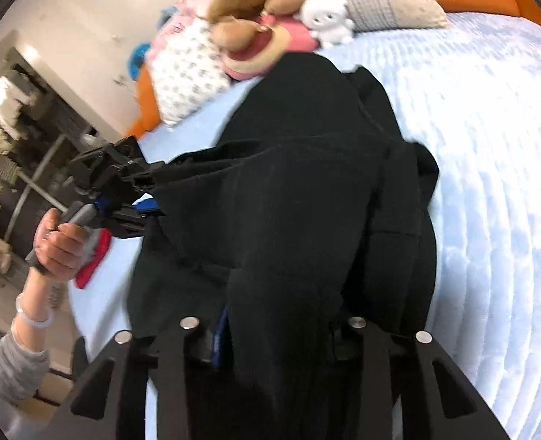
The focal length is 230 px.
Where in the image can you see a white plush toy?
(325, 18)

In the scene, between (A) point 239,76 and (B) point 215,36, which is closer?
(B) point 215,36

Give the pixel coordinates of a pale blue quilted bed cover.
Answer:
(497, 160)

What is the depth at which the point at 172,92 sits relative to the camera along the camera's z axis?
73.6cm

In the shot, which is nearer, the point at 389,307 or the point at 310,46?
the point at 389,307

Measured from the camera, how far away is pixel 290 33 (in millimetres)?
467

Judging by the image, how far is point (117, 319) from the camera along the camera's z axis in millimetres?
318

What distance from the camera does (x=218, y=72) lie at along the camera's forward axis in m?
0.665

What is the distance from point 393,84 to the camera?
0.211 meters

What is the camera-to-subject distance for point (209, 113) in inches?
24.33

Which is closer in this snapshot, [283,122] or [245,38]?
[283,122]

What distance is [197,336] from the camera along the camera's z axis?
70mm

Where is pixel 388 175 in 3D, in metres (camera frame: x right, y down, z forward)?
(0.070, -0.027, 0.120)

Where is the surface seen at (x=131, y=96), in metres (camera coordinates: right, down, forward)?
(-1.082, -0.951, 1.324)

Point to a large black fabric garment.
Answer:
(312, 197)

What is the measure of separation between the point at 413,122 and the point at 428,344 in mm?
190

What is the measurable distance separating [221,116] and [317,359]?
1.852ft

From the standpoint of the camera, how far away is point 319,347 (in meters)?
0.072

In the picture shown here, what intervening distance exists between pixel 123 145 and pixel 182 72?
640 mm

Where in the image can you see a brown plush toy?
[246, 16]

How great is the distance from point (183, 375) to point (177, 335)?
0.068 ft
